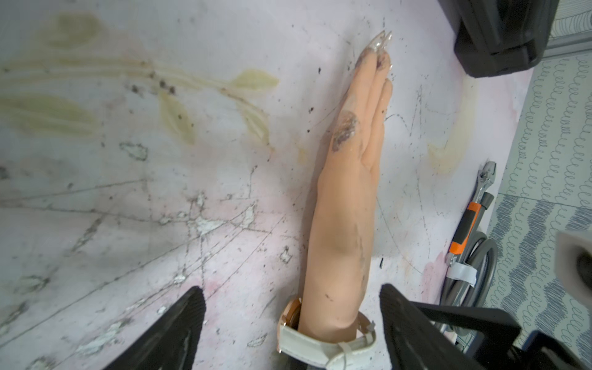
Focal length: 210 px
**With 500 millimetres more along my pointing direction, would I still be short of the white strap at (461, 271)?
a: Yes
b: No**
b

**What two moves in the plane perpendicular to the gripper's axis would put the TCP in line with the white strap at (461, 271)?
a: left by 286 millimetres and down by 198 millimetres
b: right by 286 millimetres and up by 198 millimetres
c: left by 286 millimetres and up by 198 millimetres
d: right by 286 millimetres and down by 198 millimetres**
d

